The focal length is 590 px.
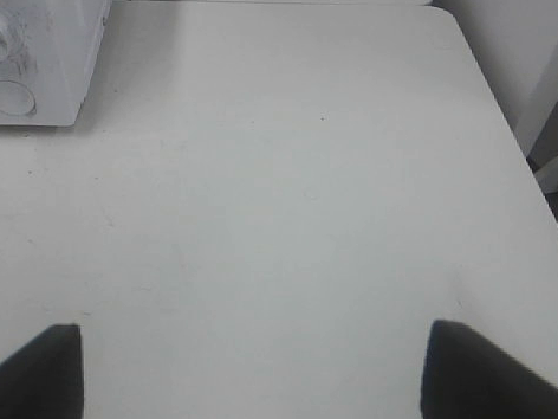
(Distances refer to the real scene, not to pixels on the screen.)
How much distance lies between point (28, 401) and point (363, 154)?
46.6 centimetres

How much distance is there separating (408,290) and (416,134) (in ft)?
0.595

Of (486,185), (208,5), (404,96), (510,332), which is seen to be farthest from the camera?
(208,5)

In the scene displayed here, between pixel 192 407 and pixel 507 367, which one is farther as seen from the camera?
pixel 192 407

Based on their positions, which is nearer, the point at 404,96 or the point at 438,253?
the point at 438,253

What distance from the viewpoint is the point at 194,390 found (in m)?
0.373

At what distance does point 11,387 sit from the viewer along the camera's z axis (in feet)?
0.287

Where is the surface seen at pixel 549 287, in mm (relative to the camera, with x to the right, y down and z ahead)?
(200, 58, 451)

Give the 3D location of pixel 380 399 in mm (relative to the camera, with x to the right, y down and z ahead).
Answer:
(64, 120, 378)

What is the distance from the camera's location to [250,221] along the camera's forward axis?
470 mm

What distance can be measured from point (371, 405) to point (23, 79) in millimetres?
359

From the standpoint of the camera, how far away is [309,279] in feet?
1.431

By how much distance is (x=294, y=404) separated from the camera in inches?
14.60

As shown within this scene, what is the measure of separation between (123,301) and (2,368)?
0.328 m

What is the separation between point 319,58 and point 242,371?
0.369 m

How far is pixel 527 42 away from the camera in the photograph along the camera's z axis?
0.593 m

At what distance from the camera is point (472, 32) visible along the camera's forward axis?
2.314 feet

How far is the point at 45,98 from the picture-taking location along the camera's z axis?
0.483 meters

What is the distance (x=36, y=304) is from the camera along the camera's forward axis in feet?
1.333

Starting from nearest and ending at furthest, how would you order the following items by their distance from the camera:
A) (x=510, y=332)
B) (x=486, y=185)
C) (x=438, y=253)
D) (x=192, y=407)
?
(x=192, y=407) → (x=510, y=332) → (x=438, y=253) → (x=486, y=185)

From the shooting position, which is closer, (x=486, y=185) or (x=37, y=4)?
(x=37, y=4)

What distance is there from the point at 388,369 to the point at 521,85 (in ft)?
1.156

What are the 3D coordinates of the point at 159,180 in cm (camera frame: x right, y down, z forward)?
(-10.1, -2.4, 49.3)
